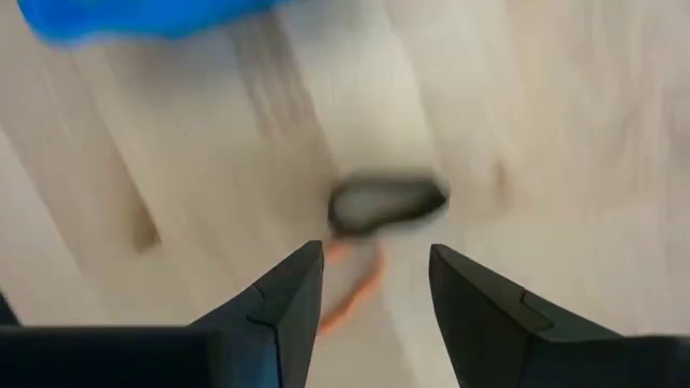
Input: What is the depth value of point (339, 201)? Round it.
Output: approx. 17 centimetres
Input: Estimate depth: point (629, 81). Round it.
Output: approx. 16 centimetres
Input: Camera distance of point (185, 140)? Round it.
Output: approx. 16 centimetres
